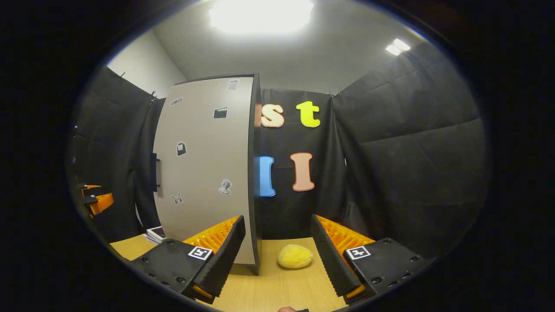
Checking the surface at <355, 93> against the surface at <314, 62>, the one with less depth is the surface at <355, 93>.
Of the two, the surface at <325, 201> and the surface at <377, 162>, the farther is the surface at <325, 201>.
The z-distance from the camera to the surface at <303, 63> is 117.6 cm.
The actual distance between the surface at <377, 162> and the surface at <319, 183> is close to 47.7 cm.
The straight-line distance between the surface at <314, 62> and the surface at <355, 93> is 77.4 cm.
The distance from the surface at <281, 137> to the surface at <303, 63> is 107.9 cm.
